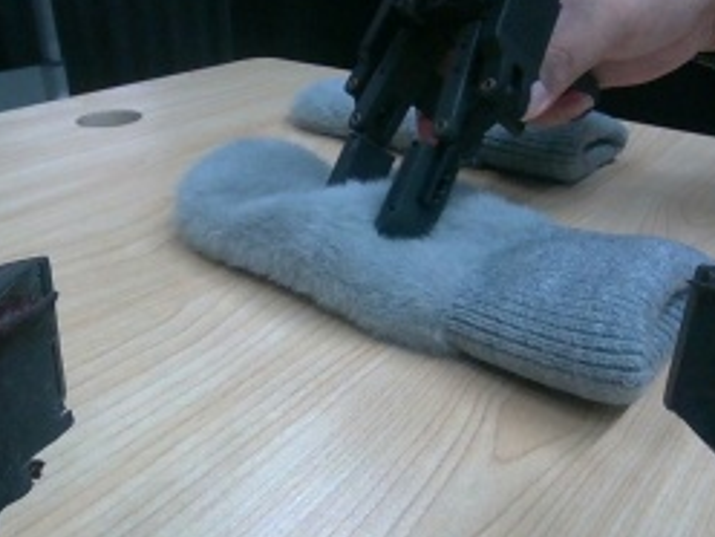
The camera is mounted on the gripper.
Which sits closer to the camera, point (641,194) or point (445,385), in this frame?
Point (445,385) is in front.
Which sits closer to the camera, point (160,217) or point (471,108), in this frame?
Point (471,108) is in front.
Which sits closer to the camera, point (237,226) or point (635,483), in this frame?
Point (635,483) is in front.
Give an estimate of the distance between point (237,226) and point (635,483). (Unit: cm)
Straight line: 16.7 centimetres.
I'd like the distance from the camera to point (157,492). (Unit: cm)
Depth: 16.4 centimetres.
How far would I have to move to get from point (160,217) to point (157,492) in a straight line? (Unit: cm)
They're about 18.0 centimetres apart.
